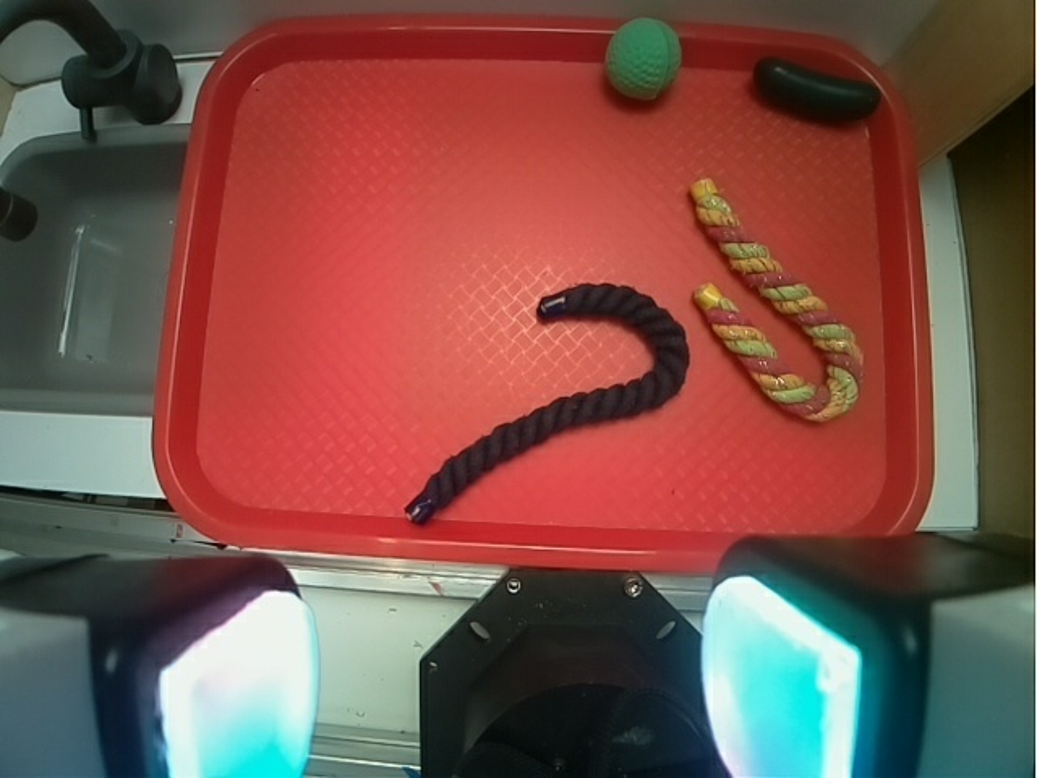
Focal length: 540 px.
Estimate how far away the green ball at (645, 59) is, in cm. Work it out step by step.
True span ≈ 4.1 cm
Endpoints: (607, 47), (678, 70)
Span in pixels = √((678 - 607)² + (70 - 47)²) = 75 px
Depth = focal length × true span / span in pixels = 540 × 4.1 / 75 = 29.5 cm
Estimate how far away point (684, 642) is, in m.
0.256
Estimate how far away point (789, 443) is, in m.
0.280
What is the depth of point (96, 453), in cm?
29.7
